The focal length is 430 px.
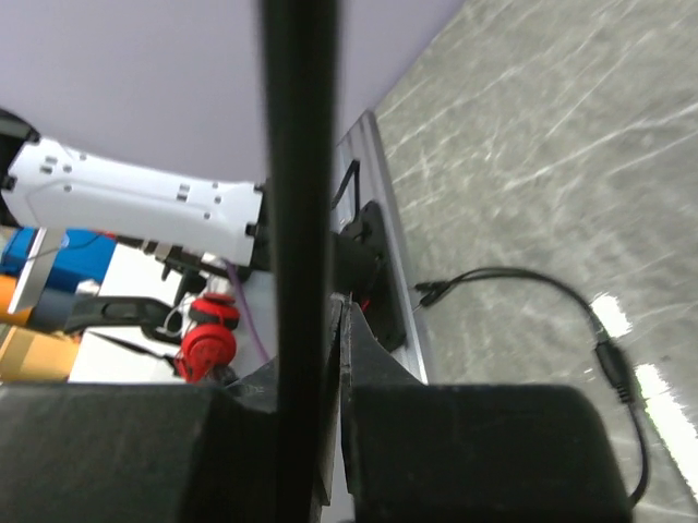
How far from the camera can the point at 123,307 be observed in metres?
1.831

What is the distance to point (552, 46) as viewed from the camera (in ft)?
1.259

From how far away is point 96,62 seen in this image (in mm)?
558

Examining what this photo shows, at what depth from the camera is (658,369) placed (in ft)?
0.757

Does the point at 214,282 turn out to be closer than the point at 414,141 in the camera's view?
No

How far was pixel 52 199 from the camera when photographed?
1.100ft

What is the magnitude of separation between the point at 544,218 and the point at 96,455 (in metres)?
0.339

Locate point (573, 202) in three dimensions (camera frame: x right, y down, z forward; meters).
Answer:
(0.157, -0.042, 0.310)

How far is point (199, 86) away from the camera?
597 mm

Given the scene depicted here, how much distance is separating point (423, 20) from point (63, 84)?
19.41 inches

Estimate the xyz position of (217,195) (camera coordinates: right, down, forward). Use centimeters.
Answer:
(-12.2, -5.6, 37.4)

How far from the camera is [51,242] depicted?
759 millimetres

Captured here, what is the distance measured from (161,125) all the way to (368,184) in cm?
32.8

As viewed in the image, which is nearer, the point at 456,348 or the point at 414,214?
the point at 456,348

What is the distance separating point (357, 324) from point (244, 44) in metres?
0.556

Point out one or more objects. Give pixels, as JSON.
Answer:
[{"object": "cable", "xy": [615, 369]}]

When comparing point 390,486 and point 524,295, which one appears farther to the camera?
point 524,295

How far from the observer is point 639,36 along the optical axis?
12.35 inches
